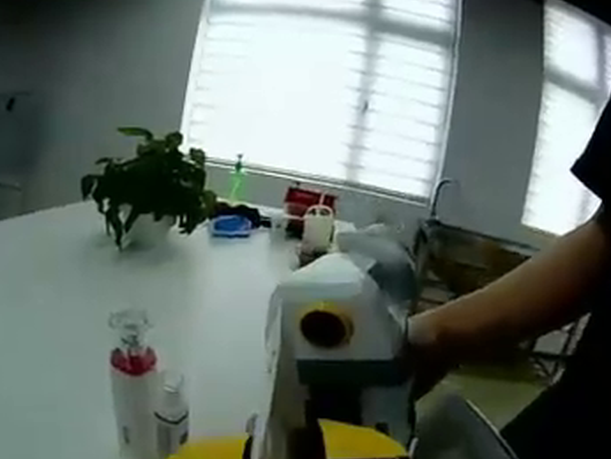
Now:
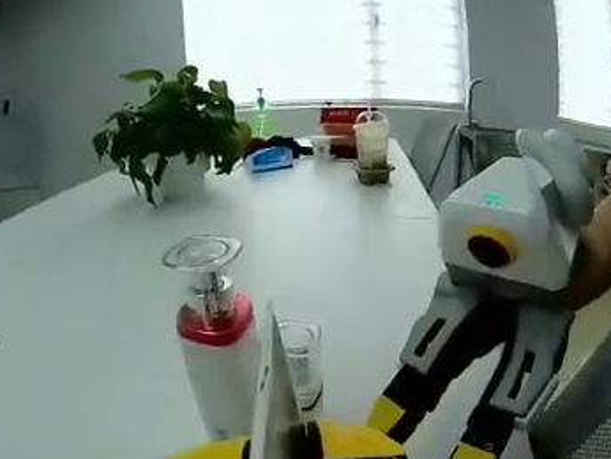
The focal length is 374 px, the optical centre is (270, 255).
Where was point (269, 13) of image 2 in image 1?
[269, 80]
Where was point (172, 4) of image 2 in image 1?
[184, 50]
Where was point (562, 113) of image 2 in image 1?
[526, 221]
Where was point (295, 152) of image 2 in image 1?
[255, 223]
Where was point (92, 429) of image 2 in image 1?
[42, 413]
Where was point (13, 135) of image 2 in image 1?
[10, 132]
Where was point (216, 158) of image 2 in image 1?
[181, 218]
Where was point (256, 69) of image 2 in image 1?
[246, 130]
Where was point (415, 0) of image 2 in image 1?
[407, 94]
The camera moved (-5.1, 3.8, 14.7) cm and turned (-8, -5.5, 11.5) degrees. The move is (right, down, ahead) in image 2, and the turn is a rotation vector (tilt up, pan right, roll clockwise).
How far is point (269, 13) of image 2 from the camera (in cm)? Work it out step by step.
Match in image 1: (269, 80)
Lens distortion: too large to triangulate
Depth by eye ≈ 201.5 cm
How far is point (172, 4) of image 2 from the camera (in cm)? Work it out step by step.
Match in image 1: (184, 50)
Lens distortion: too large to triangulate
Depth by eye ≈ 203.7 cm
